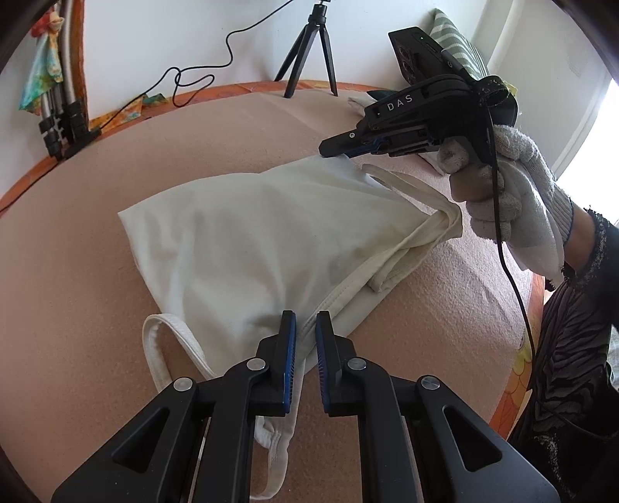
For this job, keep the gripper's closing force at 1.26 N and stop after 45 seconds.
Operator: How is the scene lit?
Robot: It is lit fairly softly, with a very bright area at the right edge.
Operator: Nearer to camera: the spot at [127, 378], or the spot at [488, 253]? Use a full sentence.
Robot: Of the spot at [127, 378] and the spot at [488, 253], the one in front from the camera's view is the spot at [127, 378].
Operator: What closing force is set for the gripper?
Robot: The closing force is set to 1.26 N.
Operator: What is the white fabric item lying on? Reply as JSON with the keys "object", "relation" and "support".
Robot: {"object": "white fabric item", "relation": "on", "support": "pinkish-tan surface"}
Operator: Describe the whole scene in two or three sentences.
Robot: A piece of white fabric with straps lies on a pinkish-tan surface, with a pair of black gripper jaws reaching toward it from the bottom of the view. On the right, a gloved hand holds another black device with its tip at the far edge of the fabric. A black tripod and a loose black cable can be seen near the white wall behind.
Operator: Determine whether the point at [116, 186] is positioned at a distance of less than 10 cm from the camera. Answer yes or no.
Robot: No
